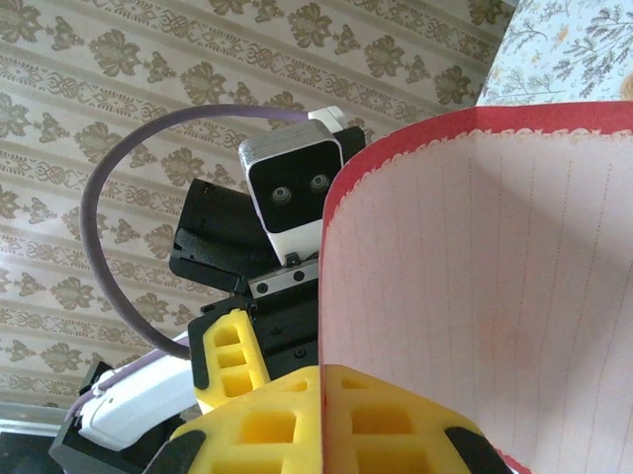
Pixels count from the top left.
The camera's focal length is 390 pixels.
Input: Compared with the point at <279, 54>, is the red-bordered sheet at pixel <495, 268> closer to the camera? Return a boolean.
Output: True
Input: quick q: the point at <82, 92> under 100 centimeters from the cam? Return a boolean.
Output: True
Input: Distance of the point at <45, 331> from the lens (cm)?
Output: ~71.3 centimeters
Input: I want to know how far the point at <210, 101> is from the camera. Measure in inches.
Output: ~24.9 inches
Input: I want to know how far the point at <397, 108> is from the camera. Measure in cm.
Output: ~69.0 centimeters
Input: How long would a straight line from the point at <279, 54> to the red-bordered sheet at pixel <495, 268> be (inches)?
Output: ~22.6 inches
